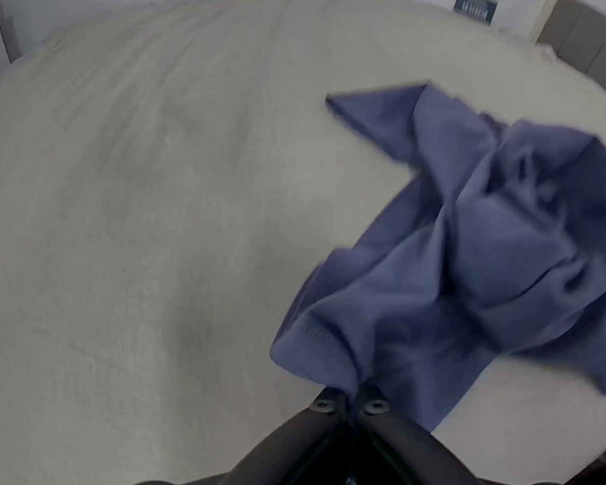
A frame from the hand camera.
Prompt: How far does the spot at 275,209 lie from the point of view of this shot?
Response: 18.1cm.

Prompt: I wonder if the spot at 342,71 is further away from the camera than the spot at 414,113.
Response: Yes.

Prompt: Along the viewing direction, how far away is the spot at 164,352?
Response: 13.2cm.

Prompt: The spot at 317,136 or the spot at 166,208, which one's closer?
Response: The spot at 166,208.

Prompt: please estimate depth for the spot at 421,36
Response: 40.8cm.

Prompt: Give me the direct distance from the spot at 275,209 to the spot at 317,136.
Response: 8.0cm.

